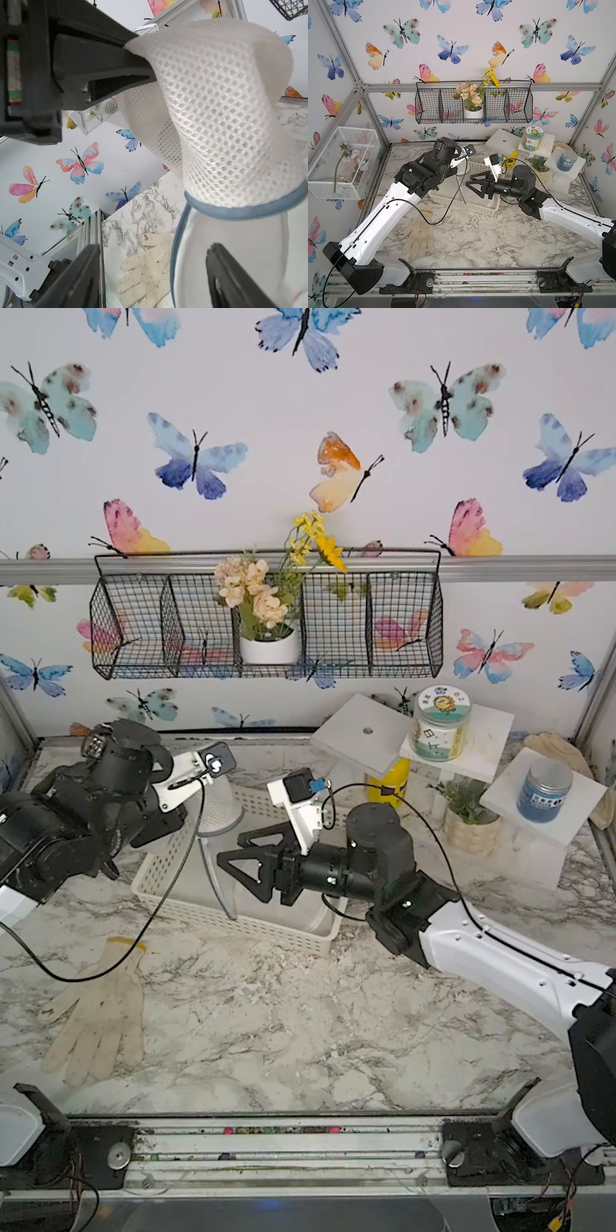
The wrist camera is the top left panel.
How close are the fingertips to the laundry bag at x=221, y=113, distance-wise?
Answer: ~2.9 in.
